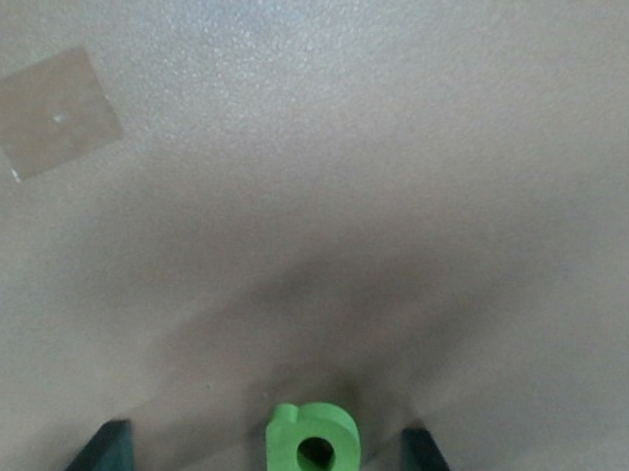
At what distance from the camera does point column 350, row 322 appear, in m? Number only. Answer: 0.140
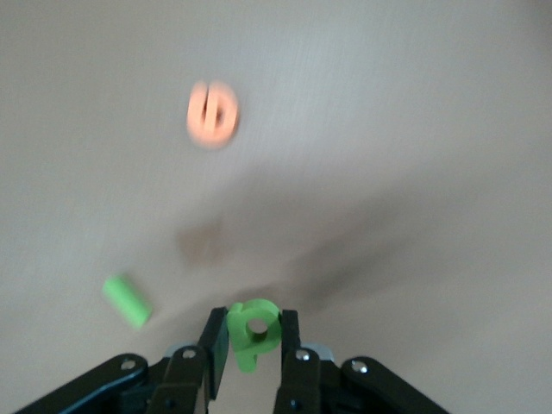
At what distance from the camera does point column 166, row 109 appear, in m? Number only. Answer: 0.182
